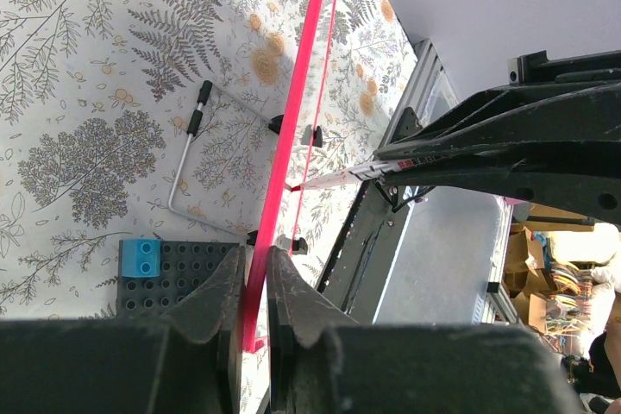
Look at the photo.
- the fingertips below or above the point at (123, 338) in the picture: Above.
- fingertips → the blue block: 19.5 centimeters.
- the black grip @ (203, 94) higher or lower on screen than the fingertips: Higher.
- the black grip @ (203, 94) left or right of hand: Left.
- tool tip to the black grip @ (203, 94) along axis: 26.8 centimeters.
